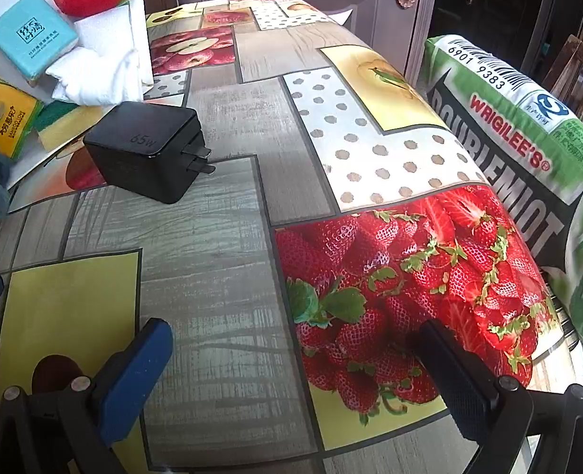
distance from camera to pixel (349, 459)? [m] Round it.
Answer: 0.08 metres
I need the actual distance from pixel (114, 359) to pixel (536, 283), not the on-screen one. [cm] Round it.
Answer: 19 centimetres
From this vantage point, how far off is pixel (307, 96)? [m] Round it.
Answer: 0.21 metres
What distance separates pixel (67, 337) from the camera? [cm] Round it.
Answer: 10 centimetres
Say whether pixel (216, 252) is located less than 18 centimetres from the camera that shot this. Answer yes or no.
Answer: Yes
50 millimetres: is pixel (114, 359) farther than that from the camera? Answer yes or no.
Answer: Yes
